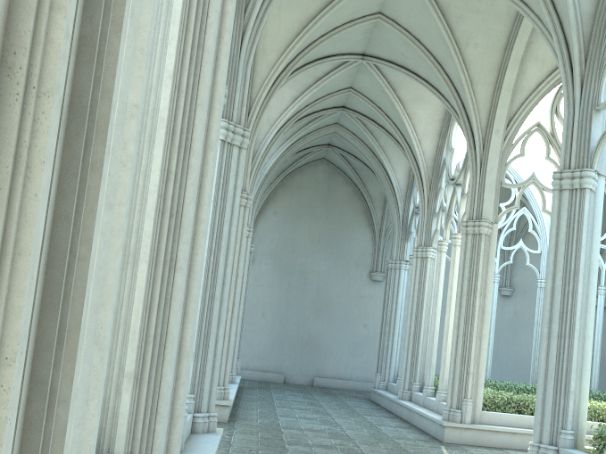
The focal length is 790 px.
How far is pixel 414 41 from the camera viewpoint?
15047 mm

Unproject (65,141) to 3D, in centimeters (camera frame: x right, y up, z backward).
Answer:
(-48, 17, -164)

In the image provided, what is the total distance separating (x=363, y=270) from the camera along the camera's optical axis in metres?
27.2

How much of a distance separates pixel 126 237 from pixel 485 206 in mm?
10530

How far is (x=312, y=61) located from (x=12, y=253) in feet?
50.2

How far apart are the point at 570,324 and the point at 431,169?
9896 mm

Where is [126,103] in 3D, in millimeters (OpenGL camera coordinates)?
(-749, 526, -3463)

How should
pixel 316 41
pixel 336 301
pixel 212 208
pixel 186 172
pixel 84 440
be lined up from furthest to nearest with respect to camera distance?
pixel 336 301 > pixel 316 41 > pixel 212 208 > pixel 186 172 > pixel 84 440

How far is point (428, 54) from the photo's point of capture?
1501cm

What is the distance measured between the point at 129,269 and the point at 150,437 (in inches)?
40.0

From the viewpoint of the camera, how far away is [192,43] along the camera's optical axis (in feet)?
16.6

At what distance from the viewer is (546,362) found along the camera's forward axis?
974cm

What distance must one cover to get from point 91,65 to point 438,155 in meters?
17.7

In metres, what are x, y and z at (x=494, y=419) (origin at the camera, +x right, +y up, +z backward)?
(3.51, -3.53, -14.14)

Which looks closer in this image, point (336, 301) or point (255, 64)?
point (255, 64)

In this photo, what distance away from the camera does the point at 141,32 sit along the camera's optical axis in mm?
3525

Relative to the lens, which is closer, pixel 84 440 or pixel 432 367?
pixel 84 440

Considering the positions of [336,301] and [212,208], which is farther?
[336,301]

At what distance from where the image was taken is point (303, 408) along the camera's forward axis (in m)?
17.6

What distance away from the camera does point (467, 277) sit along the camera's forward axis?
47.2ft

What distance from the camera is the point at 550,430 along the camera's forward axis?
375 inches

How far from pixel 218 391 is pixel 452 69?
7.21 m

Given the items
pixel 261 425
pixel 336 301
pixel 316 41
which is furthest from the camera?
pixel 336 301
